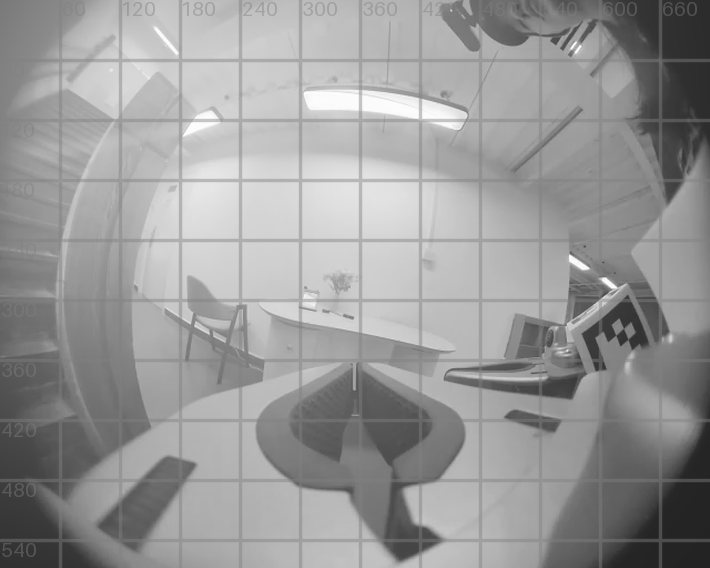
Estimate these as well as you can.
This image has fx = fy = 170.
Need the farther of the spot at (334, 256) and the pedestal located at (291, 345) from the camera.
spot at (334, 256)
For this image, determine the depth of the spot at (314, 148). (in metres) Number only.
1.47
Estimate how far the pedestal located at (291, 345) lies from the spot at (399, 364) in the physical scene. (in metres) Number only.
0.64
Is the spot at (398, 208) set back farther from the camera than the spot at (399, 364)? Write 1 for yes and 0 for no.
1
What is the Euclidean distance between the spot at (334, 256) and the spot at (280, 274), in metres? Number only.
0.52
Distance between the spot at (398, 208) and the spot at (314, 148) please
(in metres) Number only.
1.11
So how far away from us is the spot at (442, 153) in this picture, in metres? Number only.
1.35
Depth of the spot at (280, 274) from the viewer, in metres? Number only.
1.44
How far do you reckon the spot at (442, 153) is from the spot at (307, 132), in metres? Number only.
1.47
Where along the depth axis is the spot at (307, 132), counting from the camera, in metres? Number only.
1.49
